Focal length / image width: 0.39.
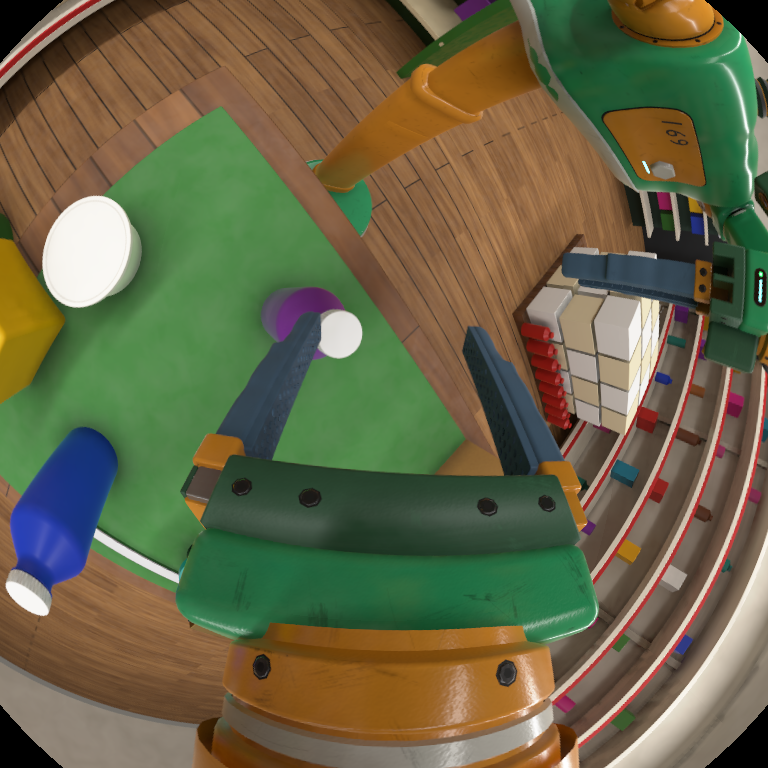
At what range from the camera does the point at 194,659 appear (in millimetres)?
1340

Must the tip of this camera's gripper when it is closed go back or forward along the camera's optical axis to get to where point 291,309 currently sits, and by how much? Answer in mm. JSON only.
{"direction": "forward", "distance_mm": 100}

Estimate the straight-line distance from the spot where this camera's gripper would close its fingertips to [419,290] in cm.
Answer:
133.9

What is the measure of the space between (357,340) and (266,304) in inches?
7.42

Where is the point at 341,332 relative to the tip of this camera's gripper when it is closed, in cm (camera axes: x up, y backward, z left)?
(1.1, -6.5, 3.8)

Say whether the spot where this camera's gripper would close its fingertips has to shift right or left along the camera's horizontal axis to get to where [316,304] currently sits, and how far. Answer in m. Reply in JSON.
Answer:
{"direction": "left", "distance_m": 0.066}

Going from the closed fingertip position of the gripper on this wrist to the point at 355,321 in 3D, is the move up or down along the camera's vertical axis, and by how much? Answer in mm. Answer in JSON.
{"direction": "up", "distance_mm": 20}

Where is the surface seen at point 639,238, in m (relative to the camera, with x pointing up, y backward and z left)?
(2.198, -3.012, -3.859)

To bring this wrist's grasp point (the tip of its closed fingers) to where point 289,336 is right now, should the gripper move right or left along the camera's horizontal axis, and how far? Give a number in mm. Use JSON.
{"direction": "left", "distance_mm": 49}

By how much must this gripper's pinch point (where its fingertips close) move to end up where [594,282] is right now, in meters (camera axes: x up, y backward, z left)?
(0.048, -0.017, -0.156)

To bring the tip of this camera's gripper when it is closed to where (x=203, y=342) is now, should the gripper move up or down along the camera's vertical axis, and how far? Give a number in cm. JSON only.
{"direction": "up", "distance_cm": 2.7}

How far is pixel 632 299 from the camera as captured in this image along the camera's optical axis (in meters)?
1.284

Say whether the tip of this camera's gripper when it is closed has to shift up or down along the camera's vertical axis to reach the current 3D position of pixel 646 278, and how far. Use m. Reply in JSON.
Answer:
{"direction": "up", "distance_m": 0.033}

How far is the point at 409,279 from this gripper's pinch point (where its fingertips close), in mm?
1305

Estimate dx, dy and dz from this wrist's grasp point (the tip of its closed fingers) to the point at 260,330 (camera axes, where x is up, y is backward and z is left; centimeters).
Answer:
(4.6, -22.9, 17.9)

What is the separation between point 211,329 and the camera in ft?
1.178

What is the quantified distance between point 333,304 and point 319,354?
50mm

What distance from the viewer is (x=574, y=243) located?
6.381 feet

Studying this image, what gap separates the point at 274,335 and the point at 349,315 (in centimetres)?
11.8

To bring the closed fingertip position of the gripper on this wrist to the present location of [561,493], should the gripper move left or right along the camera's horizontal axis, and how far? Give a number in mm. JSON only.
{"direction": "right", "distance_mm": 37}
